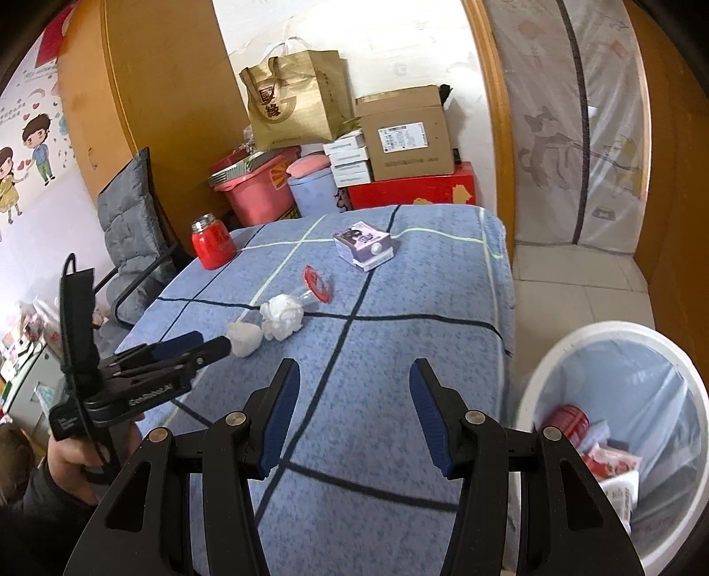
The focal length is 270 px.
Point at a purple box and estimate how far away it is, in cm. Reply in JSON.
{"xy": [364, 246], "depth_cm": 32.7}
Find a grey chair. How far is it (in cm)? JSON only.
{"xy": [129, 222], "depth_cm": 53.1}
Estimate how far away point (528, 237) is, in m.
1.098
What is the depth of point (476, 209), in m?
0.406
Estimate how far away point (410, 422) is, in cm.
18.2
